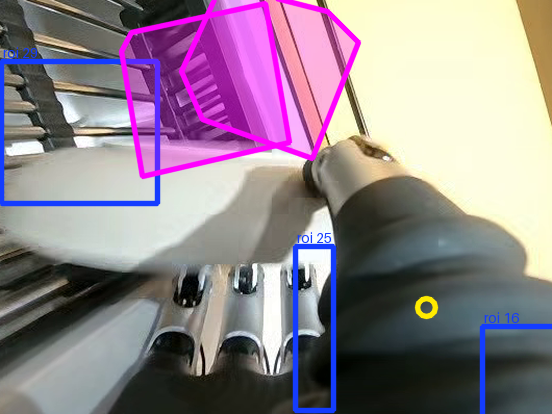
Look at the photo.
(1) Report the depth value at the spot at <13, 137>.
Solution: 17.1 centimeters
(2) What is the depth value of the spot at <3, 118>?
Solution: 17.1 centimeters
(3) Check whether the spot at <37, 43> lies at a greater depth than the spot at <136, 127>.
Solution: no
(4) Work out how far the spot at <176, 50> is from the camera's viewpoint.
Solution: 27.9 centimeters
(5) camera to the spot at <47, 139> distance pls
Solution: 18.6 centimeters
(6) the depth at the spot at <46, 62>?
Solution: 20.7 centimeters
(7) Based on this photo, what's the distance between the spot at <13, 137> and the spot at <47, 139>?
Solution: 1.7 centimeters
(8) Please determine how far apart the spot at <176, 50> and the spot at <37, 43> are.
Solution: 10.6 centimeters
